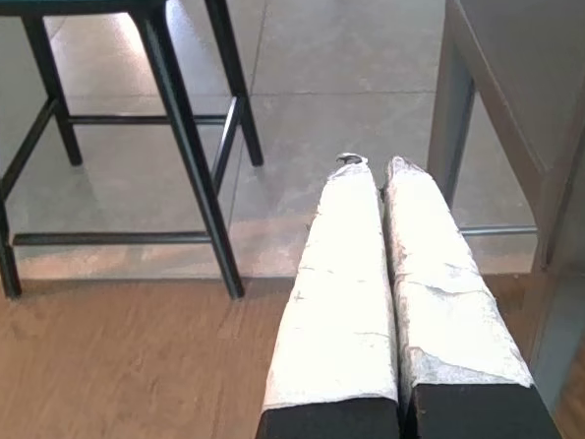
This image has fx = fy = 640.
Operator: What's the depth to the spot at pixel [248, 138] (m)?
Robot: About 1.337 m.
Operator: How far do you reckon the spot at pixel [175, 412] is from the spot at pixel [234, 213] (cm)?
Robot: About 44.4 cm.
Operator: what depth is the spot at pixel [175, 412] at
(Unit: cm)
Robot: About 97.4 cm.
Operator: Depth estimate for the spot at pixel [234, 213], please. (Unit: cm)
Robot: About 129.1 cm.
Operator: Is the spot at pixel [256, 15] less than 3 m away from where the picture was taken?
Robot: Yes.
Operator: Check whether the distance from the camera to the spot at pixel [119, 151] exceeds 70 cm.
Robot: Yes.
